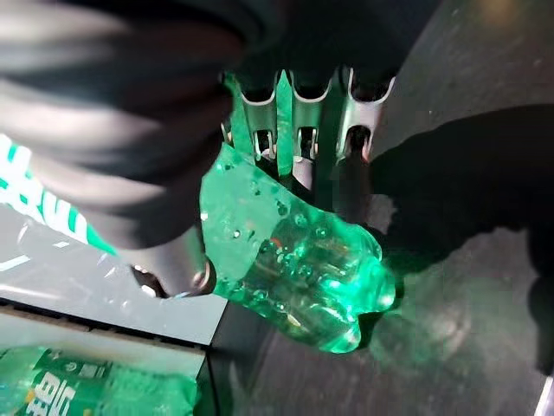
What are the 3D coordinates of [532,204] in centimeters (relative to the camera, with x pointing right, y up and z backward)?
(11.1, 0.7, -11.2)

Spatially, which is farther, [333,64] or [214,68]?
[333,64]

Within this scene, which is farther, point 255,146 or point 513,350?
point 255,146

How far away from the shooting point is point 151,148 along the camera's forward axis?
4.9 cm

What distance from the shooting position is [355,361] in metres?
0.17

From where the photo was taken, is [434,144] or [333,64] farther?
[434,144]

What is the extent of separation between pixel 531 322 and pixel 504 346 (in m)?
0.01

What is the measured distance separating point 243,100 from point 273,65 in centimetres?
5.0

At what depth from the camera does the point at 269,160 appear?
5.97 inches

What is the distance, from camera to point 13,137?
0.05 m

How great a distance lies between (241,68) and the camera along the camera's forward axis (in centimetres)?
8.7

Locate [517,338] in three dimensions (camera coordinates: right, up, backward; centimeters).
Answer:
(9.6, -4.5, -10.3)

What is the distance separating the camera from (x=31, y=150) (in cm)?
4.9

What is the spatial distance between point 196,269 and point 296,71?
6.9 centimetres

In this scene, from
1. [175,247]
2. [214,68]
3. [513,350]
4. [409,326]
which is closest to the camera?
[214,68]

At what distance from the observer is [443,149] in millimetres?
157

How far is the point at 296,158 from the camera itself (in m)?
0.16

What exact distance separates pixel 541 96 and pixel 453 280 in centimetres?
9.2

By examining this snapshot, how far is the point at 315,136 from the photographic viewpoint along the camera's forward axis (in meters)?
0.14

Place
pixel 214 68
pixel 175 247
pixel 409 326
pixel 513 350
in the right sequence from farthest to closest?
pixel 409 326
pixel 513 350
pixel 175 247
pixel 214 68

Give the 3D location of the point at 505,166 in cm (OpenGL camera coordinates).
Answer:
(11.2, 2.5, -12.6)

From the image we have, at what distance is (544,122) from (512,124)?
1.3 cm

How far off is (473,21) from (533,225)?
0.14 meters
